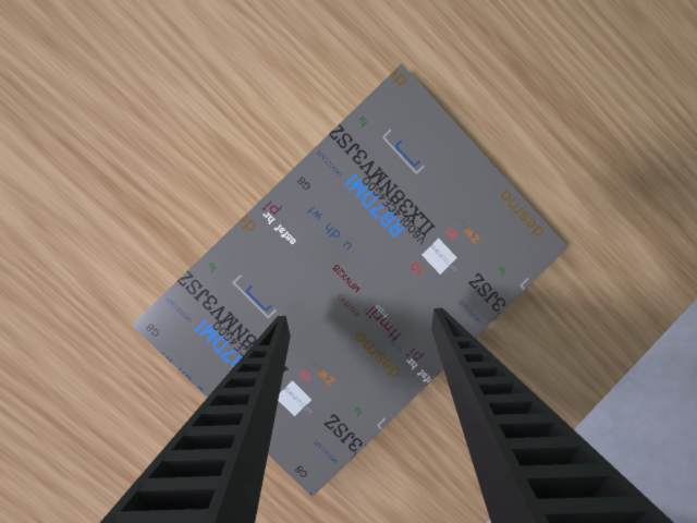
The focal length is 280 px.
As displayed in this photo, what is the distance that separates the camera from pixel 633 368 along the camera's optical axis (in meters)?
1.167

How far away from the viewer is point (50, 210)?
15.5 centimetres

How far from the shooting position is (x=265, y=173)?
0.523 ft

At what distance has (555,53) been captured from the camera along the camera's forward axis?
164 mm

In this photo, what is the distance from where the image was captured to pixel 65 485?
16.1 cm

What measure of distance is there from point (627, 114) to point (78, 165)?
314 mm

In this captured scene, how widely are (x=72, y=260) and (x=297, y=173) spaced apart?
0.134 meters

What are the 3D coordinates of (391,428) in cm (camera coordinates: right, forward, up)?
(2.6, 16.8, -9.9)

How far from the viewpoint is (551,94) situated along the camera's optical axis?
0.541 feet

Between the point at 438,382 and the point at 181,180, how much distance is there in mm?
188

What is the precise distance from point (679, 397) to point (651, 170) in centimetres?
168.4

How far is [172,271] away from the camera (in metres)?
0.159

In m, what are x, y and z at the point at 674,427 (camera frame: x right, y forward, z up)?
(1.364, 1.186, -0.694)

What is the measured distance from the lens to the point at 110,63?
153 mm
